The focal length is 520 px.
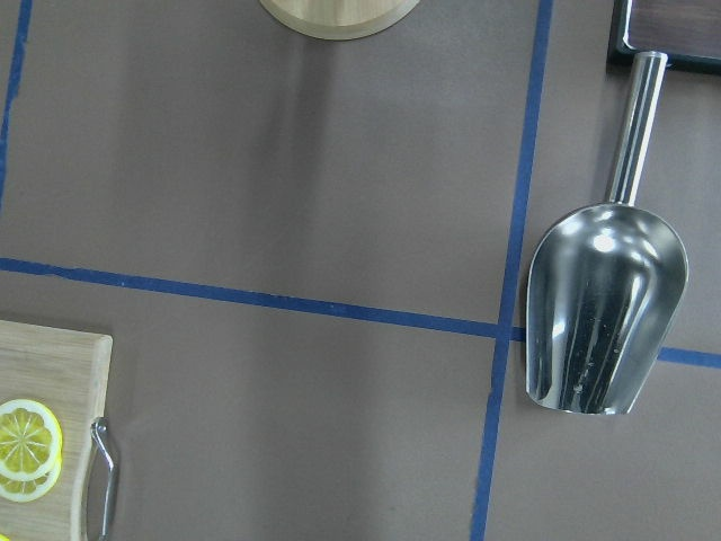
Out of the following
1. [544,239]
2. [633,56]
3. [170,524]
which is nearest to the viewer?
[544,239]

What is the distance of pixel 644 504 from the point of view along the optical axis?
369 millimetres

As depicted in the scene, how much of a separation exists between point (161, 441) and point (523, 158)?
343mm

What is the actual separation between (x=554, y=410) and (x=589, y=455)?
4.0 cm

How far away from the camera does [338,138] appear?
39.1 centimetres

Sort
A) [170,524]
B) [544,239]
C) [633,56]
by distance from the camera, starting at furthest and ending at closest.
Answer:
[170,524] → [633,56] → [544,239]

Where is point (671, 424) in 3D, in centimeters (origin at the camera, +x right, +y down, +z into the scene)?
(22.0, 11.0, 36.9)

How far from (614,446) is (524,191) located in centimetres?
19.4

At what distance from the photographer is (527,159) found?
0.379 m

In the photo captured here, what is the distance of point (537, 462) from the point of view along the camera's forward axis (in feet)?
1.230

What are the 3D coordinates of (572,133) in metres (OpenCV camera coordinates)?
(0.153, -0.098, 0.378)

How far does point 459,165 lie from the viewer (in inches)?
15.09

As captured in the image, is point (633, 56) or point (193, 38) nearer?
point (633, 56)

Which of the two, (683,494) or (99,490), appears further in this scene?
(99,490)

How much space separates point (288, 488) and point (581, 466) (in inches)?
8.41

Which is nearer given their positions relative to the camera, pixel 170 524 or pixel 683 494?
pixel 683 494

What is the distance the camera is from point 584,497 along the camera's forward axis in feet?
1.221

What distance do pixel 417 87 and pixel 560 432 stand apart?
0.272 m

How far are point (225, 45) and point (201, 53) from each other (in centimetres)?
2.0

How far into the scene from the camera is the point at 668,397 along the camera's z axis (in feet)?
1.211

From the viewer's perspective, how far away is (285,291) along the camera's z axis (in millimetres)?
391

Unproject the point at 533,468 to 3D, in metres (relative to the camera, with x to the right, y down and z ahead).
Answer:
(0.123, 0.144, 0.375)

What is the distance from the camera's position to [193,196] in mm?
398
